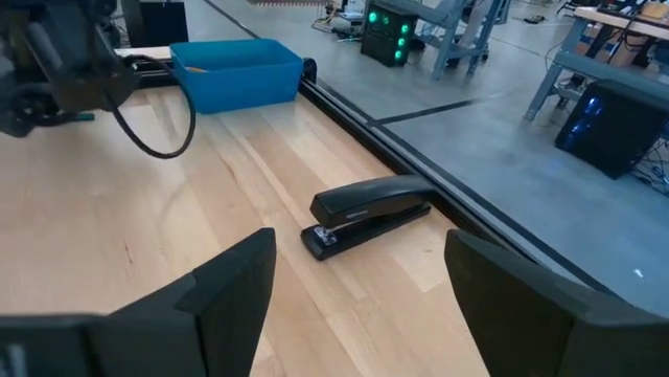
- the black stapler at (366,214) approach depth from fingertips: 8.0 inches
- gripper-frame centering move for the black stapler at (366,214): 0.8 inches right, 3.3 inches down
